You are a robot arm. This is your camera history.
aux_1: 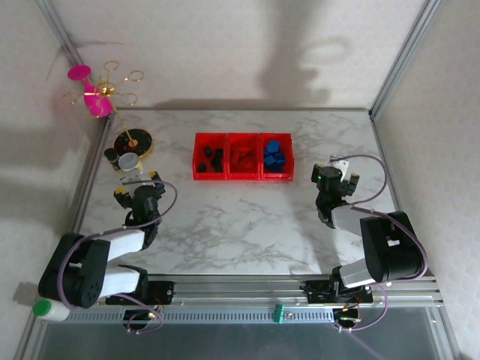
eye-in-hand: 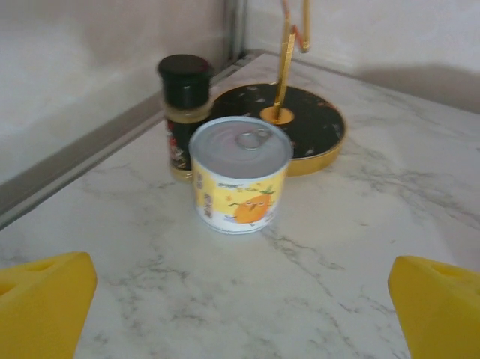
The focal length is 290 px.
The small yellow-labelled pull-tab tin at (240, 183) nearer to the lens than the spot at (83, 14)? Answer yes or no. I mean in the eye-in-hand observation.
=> Yes
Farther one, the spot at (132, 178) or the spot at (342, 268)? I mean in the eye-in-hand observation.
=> spot at (132, 178)
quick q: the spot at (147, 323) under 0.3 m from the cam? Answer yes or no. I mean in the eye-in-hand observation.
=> Yes
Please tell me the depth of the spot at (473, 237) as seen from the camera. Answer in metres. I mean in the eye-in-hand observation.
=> 0.246
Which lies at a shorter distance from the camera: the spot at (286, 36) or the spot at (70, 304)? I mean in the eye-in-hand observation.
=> spot at (70, 304)
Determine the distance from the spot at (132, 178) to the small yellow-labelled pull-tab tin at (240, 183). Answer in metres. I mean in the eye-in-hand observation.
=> 0.126
